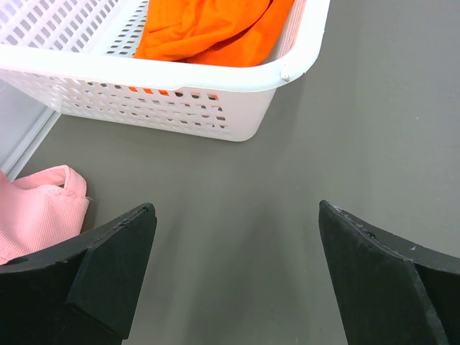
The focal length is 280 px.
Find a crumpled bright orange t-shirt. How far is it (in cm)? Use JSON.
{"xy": [212, 29], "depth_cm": 23.5}
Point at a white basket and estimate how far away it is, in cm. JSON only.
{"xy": [215, 104], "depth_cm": 16.8}
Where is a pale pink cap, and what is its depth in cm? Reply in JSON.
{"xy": [36, 212], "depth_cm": 17.7}
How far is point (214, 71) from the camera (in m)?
0.130
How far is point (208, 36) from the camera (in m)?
0.231
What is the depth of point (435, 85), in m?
0.255
